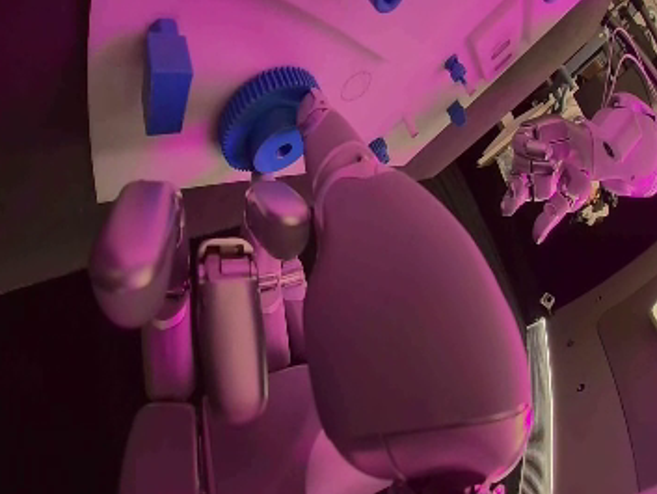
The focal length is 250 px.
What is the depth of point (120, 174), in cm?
10.5
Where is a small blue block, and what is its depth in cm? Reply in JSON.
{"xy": [166, 73], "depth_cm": 5.6}
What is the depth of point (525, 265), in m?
2.345
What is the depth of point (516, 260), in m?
2.394
